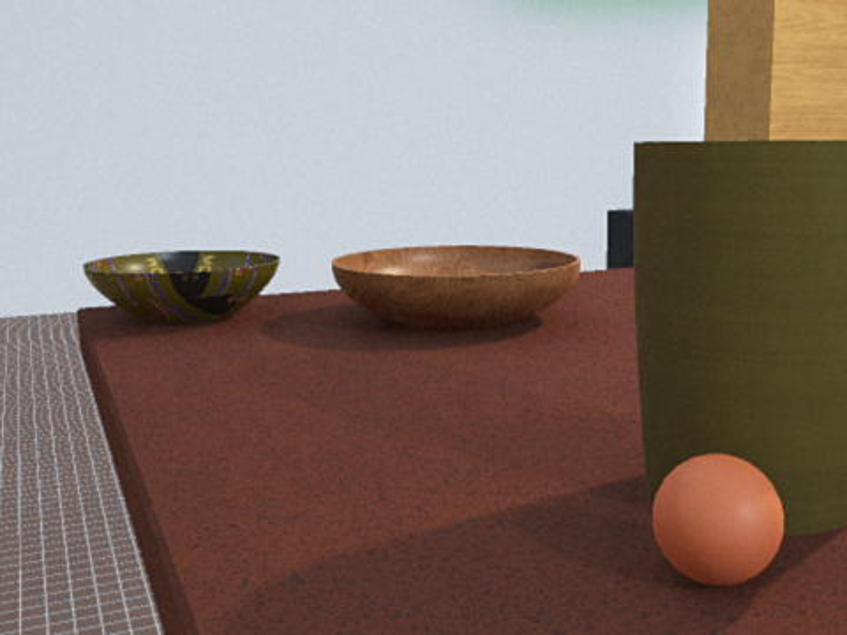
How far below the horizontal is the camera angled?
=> Around 10 degrees.
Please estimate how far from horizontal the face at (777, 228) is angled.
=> Around 88 degrees.
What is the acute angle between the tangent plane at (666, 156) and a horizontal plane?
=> Around 89 degrees.
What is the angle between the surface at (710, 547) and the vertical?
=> Around 4 degrees.
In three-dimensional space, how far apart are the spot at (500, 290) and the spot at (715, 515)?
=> Around 30.2 cm.
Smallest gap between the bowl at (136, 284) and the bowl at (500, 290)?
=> Around 3.6 cm.
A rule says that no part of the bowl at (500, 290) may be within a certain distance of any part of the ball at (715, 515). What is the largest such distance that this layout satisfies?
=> Around 27.2 cm.
